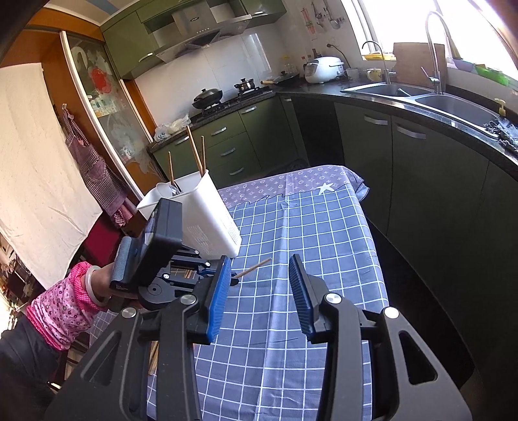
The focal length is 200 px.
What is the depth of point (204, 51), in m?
1.59
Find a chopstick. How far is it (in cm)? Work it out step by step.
Pixel: (261, 263)
Edge pixels: (235, 277), (271, 258)
Span in the image = sqrt((271 - 235)**2 + (277 - 258)**2) = 41 px
Physical span ~ 6.8 cm
Distance from the camera = focal length * physical span / span in the image = 200 * 6.8 / 41 = 33.2 cm
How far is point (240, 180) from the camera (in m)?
2.02
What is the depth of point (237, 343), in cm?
23.5
